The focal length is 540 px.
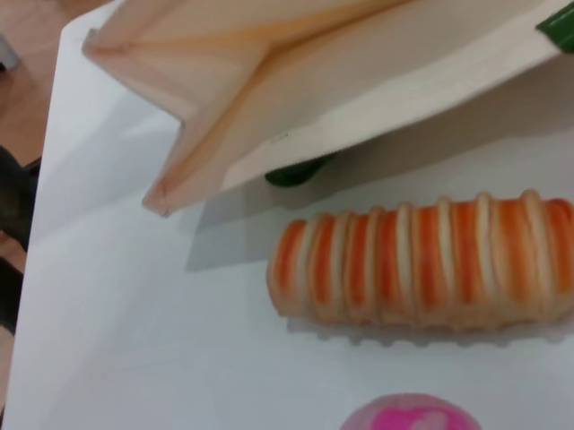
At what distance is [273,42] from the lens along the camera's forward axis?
392 mm

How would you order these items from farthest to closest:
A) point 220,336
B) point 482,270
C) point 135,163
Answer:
1. point 135,163
2. point 220,336
3. point 482,270

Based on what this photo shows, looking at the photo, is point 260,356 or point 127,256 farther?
point 127,256

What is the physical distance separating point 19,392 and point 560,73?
0.377m

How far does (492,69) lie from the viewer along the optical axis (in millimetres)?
296

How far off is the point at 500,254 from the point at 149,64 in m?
0.228

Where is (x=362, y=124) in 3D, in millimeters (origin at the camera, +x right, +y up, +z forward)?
(40, 53, 312)

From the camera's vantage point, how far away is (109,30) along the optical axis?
12.06 inches

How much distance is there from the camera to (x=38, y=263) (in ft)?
1.313

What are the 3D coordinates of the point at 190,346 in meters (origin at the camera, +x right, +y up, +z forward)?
(-0.057, -0.072, 0.302)

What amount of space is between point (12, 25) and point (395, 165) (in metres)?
3.108

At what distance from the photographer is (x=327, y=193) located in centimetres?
33.9

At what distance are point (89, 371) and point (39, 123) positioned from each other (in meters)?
1.930

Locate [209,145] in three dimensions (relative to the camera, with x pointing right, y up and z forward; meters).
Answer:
(-0.054, 0.045, 0.348)

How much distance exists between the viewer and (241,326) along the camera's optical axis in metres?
0.298

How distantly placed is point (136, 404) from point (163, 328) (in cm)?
4.5

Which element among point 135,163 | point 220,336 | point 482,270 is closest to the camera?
point 482,270

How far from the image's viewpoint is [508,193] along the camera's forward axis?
288mm

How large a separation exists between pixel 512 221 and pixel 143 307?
21.9 centimetres

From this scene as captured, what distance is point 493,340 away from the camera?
243 mm

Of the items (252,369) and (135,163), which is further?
(135,163)

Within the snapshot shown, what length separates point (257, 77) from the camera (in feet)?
1.276
